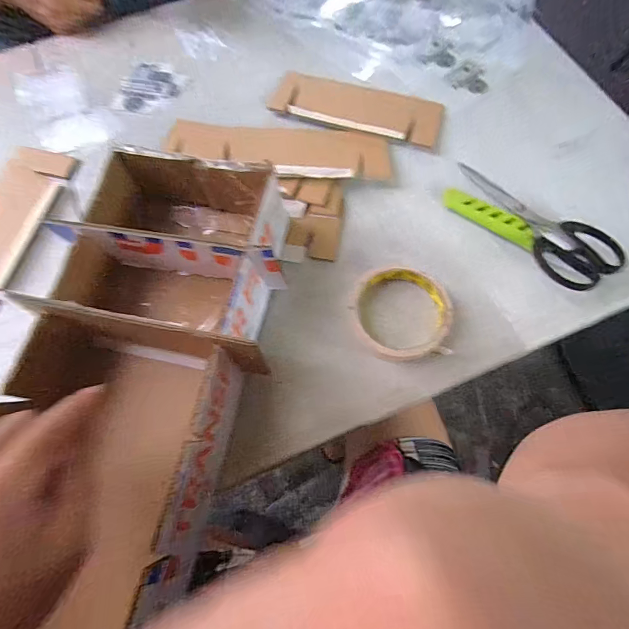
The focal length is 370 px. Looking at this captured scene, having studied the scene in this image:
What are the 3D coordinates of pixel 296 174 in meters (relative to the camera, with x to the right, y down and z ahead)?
(-0.020, -0.149, 0.399)

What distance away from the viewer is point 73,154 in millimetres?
442

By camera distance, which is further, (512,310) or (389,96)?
(389,96)

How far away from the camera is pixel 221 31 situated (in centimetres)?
50.9

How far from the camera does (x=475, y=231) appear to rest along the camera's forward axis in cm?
38.1

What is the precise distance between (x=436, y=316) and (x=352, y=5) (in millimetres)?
463

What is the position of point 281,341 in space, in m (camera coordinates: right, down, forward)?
(-0.031, 0.026, 0.349)

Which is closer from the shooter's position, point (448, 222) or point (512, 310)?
point (512, 310)

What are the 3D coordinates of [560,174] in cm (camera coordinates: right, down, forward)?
(27.0, -15.4, 41.0)

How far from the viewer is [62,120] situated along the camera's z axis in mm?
467

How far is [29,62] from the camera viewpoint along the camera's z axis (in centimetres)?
48.6

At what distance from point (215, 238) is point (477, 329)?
273 mm

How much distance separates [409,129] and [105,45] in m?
0.423

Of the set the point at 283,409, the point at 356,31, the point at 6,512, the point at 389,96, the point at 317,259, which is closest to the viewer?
the point at 6,512

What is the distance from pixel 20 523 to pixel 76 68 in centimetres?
54.7

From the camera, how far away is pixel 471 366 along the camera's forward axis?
0.342 metres

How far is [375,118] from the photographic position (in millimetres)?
433

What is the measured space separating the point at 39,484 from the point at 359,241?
32.2cm

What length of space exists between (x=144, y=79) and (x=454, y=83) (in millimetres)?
390

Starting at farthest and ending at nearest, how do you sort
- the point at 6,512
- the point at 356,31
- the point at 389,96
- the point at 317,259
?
the point at 356,31
the point at 389,96
the point at 317,259
the point at 6,512

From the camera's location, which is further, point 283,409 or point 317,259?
point 317,259

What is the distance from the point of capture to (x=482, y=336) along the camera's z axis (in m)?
0.353

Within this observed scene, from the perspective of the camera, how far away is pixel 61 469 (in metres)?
0.218
